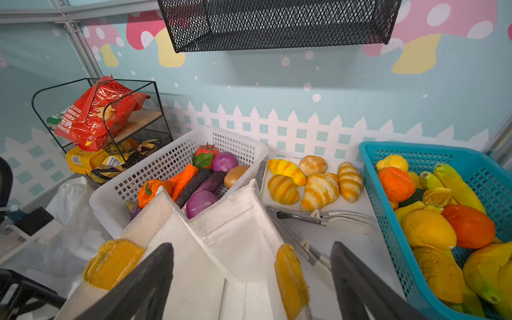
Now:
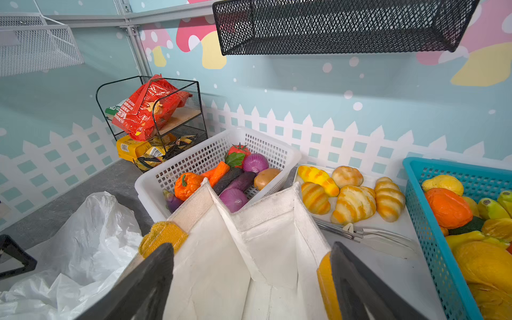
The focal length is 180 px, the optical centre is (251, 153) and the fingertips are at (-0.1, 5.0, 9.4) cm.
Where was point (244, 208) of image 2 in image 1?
[201, 213]
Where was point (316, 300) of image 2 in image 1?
[276, 293]
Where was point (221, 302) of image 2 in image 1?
[193, 310]
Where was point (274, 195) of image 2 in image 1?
[231, 195]
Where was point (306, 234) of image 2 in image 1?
[264, 229]
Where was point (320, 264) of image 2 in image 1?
[276, 257]
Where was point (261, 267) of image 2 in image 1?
[230, 268]
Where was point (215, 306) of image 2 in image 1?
[186, 316]
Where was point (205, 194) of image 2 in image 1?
[161, 203]
